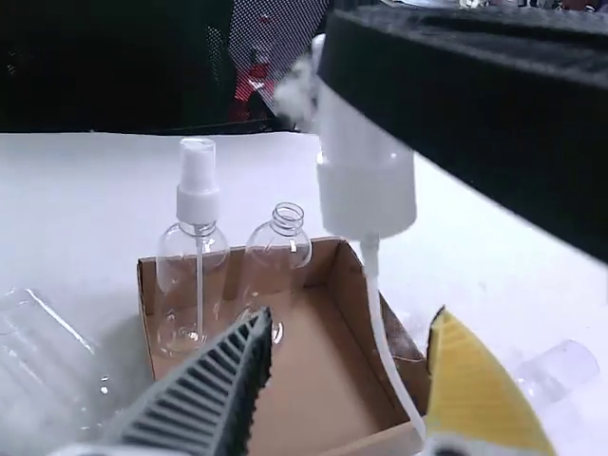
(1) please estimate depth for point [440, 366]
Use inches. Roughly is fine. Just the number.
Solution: 4
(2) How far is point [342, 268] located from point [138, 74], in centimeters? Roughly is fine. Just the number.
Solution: 51
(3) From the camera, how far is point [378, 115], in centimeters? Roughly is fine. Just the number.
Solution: 8
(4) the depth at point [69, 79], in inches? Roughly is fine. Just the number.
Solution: 26
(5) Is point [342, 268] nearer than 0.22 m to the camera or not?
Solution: no
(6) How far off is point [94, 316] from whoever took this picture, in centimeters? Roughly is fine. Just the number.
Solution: 37
